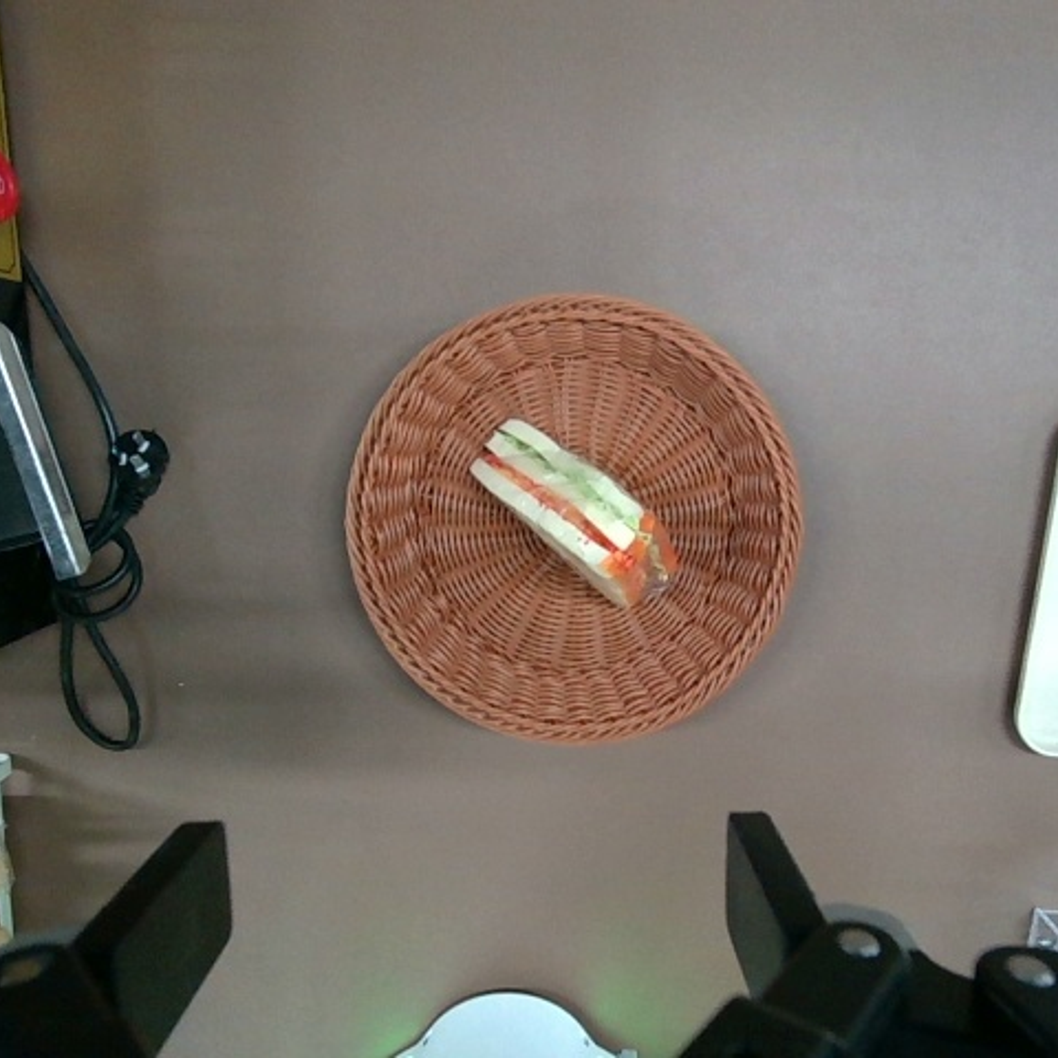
Q1. Suppose a gap were cut just big enough for the sandwich to drop through. Could the basket at x=510, y=640 be dropped through it?
A1. no

Q2. If both sat the same distance from one lamp, which of the basket at x=510, y=640 or the sandwich would cast the smaller shadow?
A2. the sandwich

